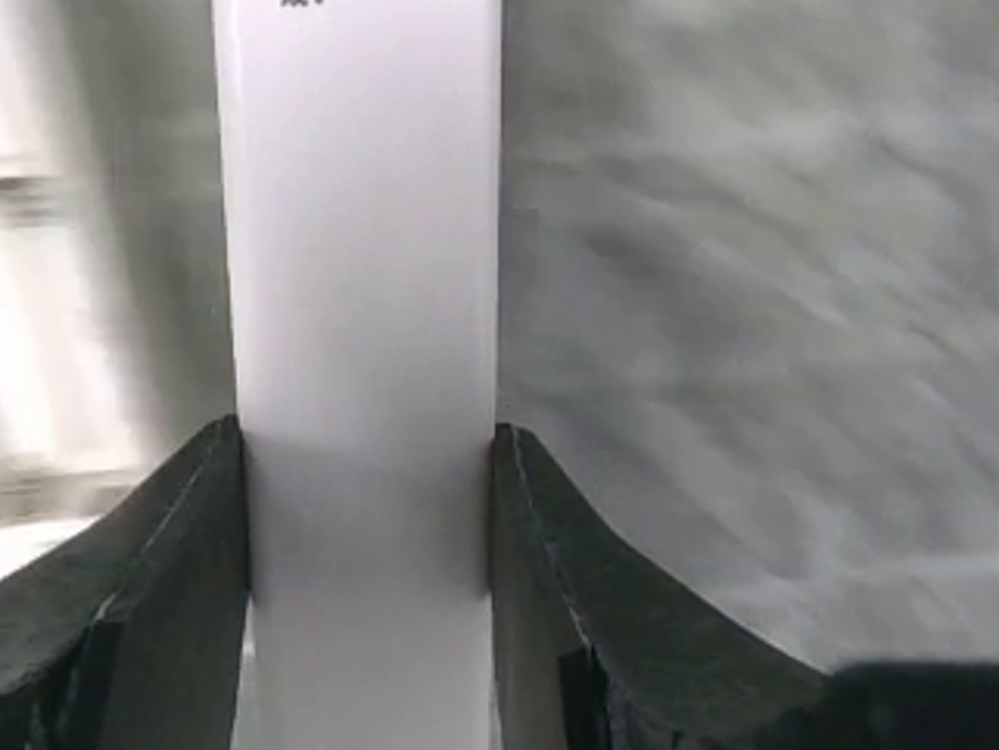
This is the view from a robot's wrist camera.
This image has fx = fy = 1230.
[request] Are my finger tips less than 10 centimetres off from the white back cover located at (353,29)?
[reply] Yes
